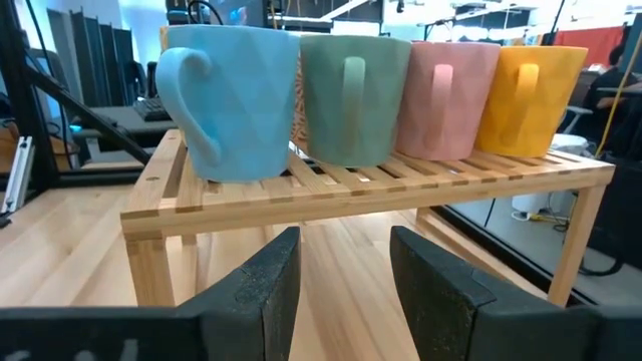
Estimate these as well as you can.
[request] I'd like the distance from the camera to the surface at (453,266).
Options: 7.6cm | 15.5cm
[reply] 7.6cm
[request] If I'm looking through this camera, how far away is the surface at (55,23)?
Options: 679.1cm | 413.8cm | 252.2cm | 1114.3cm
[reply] 252.2cm
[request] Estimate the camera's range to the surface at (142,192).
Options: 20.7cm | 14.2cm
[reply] 20.7cm
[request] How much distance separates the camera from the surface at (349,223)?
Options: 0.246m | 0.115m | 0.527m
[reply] 0.527m
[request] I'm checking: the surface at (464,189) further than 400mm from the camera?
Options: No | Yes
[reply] No
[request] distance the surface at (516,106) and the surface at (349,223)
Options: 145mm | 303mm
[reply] 303mm
